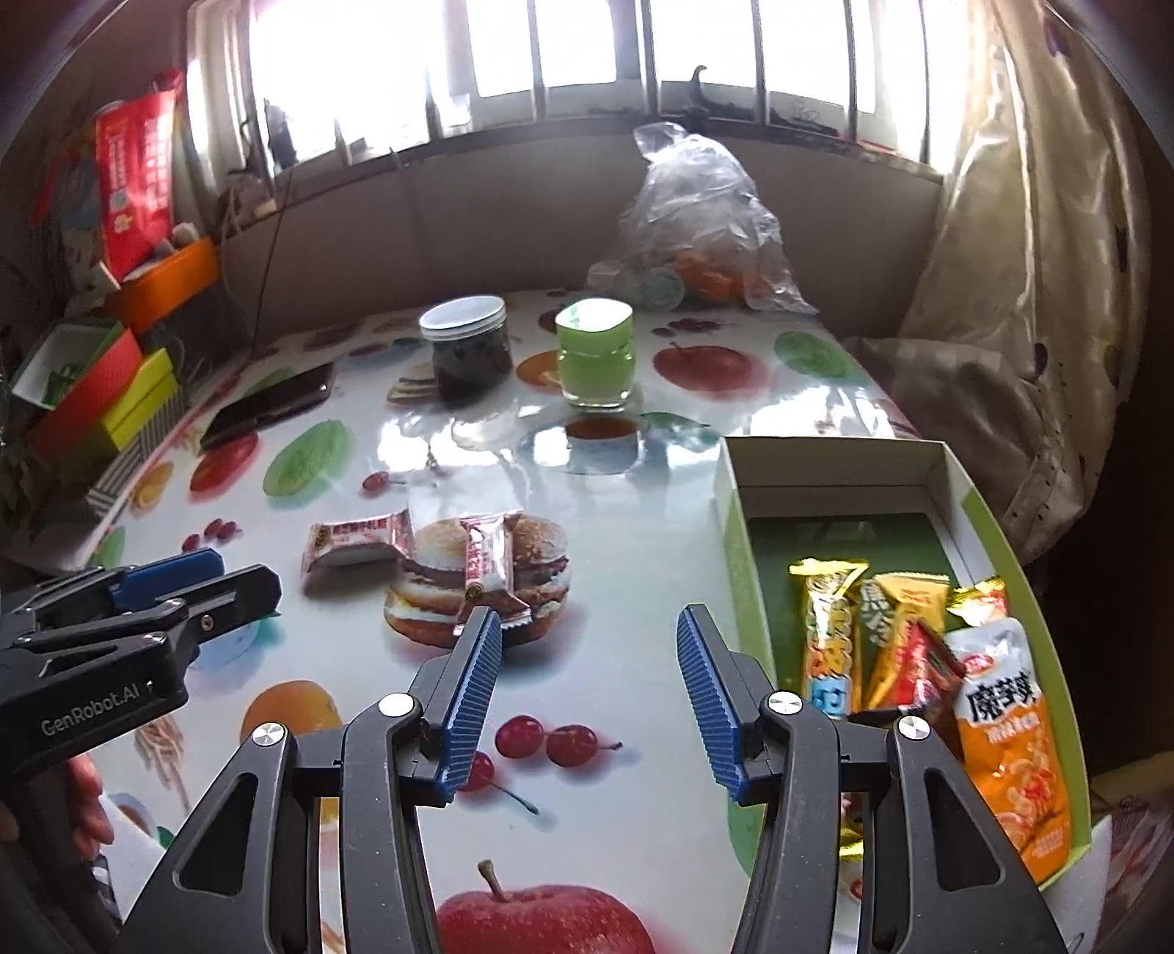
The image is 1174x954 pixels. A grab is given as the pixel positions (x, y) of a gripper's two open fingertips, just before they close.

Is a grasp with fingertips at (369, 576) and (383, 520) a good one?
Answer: Yes

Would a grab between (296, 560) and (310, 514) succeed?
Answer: No

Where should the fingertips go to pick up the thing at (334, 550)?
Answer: [[296, 565], [429, 533]]

